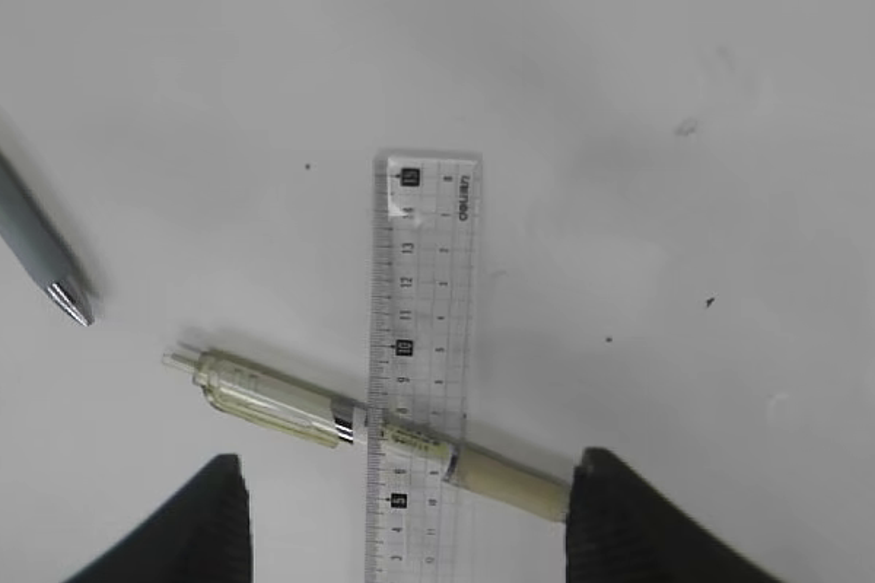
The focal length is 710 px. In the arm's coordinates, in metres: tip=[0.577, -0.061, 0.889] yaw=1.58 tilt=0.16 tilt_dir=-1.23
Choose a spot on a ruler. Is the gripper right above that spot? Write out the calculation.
Ruler: pixel (426, 219)
Spot straight below the gripper: (450, 255)
Gap right in the picture ≈ -0.008 m
Gap up in the picture ≈ 0.010 m
Picture right, in the arm's axes = (cos(yaw), sin(yaw)) = (cos(1.58), sin(1.58)) = (-0.009, 1.000)
Picture up, in the arm's axes = (-sin(yaw), cos(yaw)) = (-1.000, -0.009)
Move = gap right × picture right + gap up × picture up = -0.008 × (-0.009, 1.000) + 0.010 × (-1.000, -0.009) = (-0.010, -0.008) m
Goal = tip + move = (0.577, -0.061) + (-0.010, -0.008) = (0.567, -0.069) m
Distance to move = √((-0.010)² + (-0.008)²) = 0.013 m
Lined up (within 0.02 m)? 0.013 < 0.02, so yes
